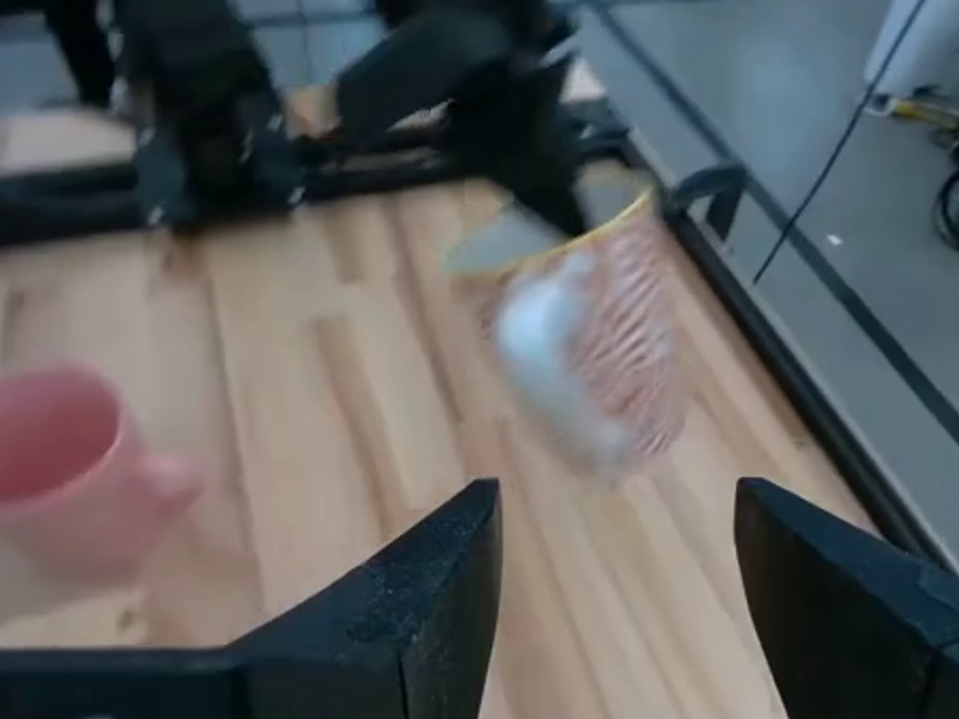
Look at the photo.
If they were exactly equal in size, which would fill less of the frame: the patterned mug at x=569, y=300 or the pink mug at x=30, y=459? the pink mug
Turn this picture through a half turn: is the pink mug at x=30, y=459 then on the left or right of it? right
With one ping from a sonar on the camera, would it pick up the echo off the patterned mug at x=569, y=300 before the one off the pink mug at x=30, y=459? yes
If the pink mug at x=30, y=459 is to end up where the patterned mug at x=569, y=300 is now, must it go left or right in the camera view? right
